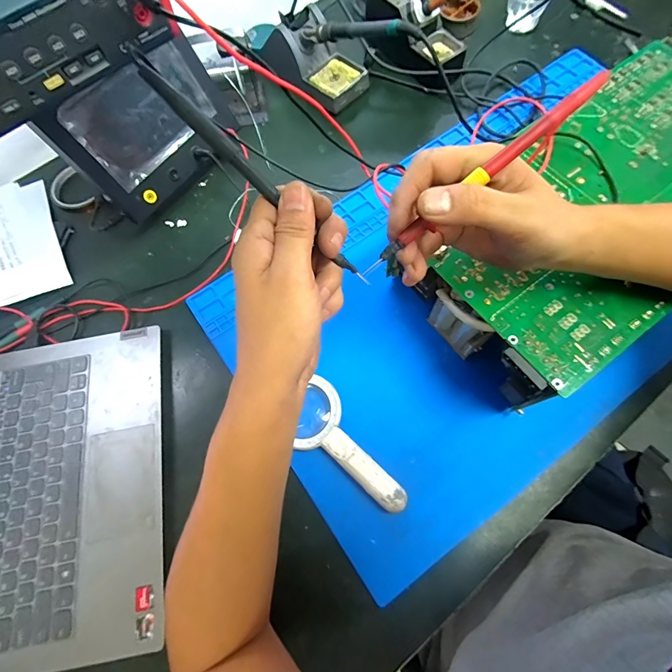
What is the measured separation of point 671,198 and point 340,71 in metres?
0.474

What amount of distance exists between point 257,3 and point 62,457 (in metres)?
0.768

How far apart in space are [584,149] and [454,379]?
26.0cm

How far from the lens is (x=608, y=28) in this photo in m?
0.565

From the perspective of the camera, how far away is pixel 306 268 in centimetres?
19.5

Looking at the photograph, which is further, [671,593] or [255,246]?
[671,593]

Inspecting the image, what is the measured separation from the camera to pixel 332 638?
327 millimetres

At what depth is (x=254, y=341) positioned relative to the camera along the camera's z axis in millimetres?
193

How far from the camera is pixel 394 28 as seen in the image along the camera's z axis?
0.422 meters

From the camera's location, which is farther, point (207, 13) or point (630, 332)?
point (207, 13)

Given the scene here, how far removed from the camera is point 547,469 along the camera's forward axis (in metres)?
0.356

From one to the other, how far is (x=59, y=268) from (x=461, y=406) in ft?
1.807

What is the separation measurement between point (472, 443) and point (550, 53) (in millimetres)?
630

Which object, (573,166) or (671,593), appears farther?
(573,166)

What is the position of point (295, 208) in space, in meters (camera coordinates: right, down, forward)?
(-0.024, -0.073, 0.204)

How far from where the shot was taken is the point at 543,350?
28.5 cm

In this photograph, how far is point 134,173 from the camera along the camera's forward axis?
446mm

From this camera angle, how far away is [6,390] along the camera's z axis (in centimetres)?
41.8

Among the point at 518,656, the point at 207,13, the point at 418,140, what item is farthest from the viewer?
the point at 207,13

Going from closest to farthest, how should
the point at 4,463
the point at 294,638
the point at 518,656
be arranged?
the point at 518,656, the point at 294,638, the point at 4,463

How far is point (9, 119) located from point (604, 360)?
0.447 meters

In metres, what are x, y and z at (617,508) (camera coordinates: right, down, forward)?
(0.369, 0.227, 0.466)

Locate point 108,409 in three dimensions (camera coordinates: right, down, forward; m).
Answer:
(-0.256, 0.083, 0.400)
